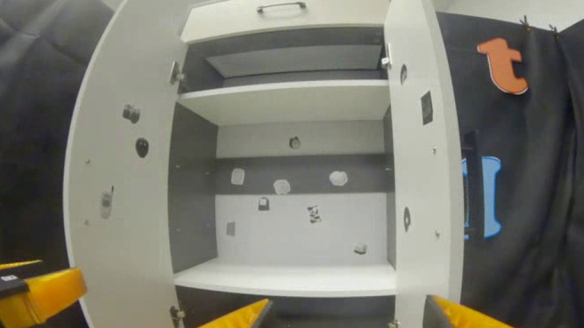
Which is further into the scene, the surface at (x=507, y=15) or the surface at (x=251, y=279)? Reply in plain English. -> The surface at (x=507, y=15) sits farther back.
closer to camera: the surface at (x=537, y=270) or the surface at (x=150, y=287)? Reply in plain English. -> Going with the surface at (x=150, y=287).
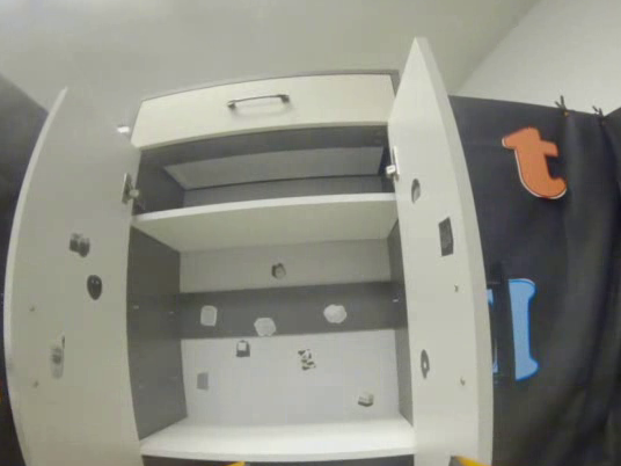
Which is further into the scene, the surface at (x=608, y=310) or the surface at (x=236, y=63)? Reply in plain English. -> The surface at (x=236, y=63) sits farther back.
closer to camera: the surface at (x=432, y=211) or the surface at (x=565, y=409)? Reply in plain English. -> Going with the surface at (x=432, y=211).
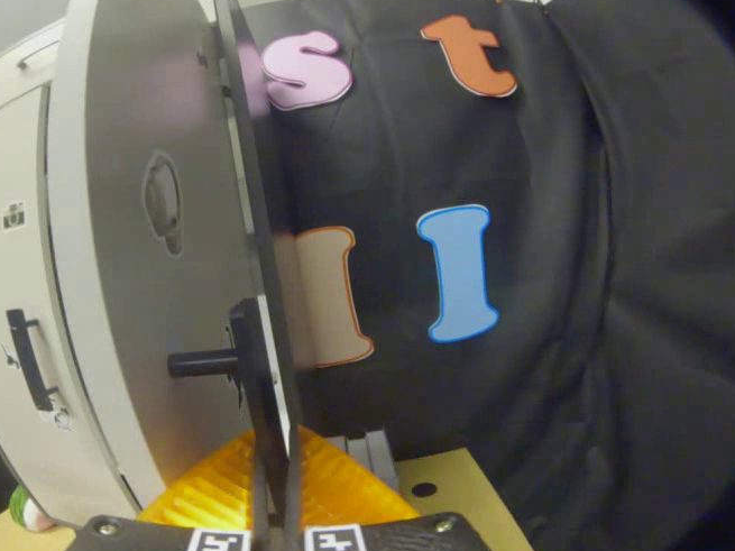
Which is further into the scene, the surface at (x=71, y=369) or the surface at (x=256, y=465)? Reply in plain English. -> The surface at (x=71, y=369) sits farther back.
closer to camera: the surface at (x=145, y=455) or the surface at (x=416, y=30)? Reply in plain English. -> Going with the surface at (x=145, y=455).
